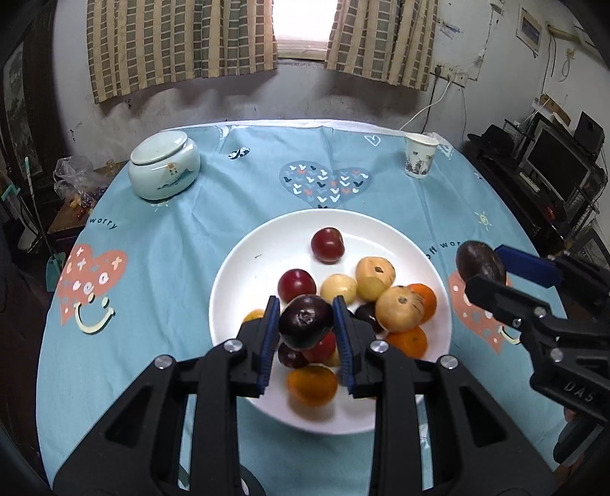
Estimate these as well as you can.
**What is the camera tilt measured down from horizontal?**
52 degrees

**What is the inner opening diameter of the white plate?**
240 mm

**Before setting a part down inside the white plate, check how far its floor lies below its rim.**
28 mm

